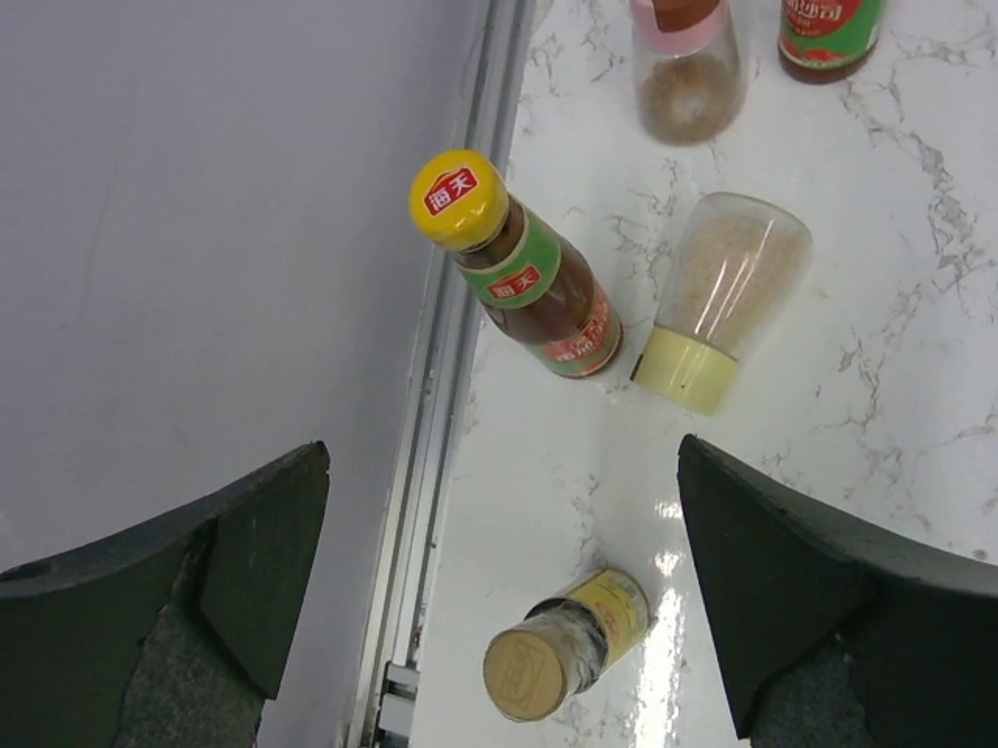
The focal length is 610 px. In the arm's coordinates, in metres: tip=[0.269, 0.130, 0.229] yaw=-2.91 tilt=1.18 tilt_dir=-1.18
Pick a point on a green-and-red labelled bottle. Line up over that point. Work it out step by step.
Green-and-red labelled bottle: pixel (827, 35)
Going straight down, the gripper lands at: (646, 503)
Offset right in the picture ≈ 0.120 m
Offset up in the picture ≈ 0.237 m
Picture right, in the arm's axes = (cos(yaw), sin(yaw)) = (cos(-2.91), sin(-2.91)) = (-0.973, -0.230)
Picture up, in the arm's axes = (-sin(yaw), cos(yaw)) = (0.230, -0.973)
Move = offset right × picture right + offset up × picture up = 0.120 × (-0.973, -0.230) + 0.237 × (0.230, -0.973) = (-0.062, -0.258) m
Target = tip + move = (0.269, 0.130) + (-0.062, -0.258) = (0.207, -0.128) m
Distance to move = √((-0.062)² + (-0.258)²) = 0.265 m
Lined up to begin with (within 0.02 m)? 0.265 ≥ 0.02, so no
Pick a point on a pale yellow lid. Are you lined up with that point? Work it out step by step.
Pale yellow lid: pixel (683, 370)
Going straight down, the gripper lands at: (646, 503)
Offset right in the picture ≈ 0.030 m
Offset up in the picture ≈ 0.063 m
Picture right, in the arm's axes = (cos(yaw), sin(yaw)) = (cos(-2.91), sin(-2.91)) = (-0.973, -0.230)
Picture up, in the arm's axes = (-sin(yaw), cos(yaw)) = (0.230, -0.973)
Move = offset right × picture right + offset up × picture up = 0.030 × (-0.973, -0.230) + 0.063 × (0.230, -0.973) = (-0.015, -0.068) m
Target = tip + move = (0.269, 0.130) + (-0.015, -0.068) = (0.254, 0.062) m
Distance to move = √((-0.015)² + (-0.068)²) = 0.070 m
Lined up (within 0.02 m)? 0.070 ≥ 0.02, so no
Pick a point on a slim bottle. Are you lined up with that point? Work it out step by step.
Slim bottle: pixel (527, 276)
Going straight down, the gripper lands at: (646, 503)
Offset right in the picture ≈ -0.017 m
Offset up in the picture ≈ 0.080 m
Picture right, in the arm's axes = (cos(yaw), sin(yaw)) = (cos(-2.91), sin(-2.91)) = (-0.973, -0.230)
Picture up, in the arm's axes = (-sin(yaw), cos(yaw)) = (0.230, -0.973)
Move = offset right × picture right + offset up × picture up = -0.017 × (-0.973, -0.230) + 0.080 × (0.230, -0.973) = (0.035, -0.074) m
Target = tip + move = (0.269, 0.130) + (0.035, -0.074) = (0.304, 0.056) m
Distance to move = √(0.035² + (-0.074)²) = 0.082 m
Lined up (within 0.02 m)? 0.082 ≥ 0.02, so no
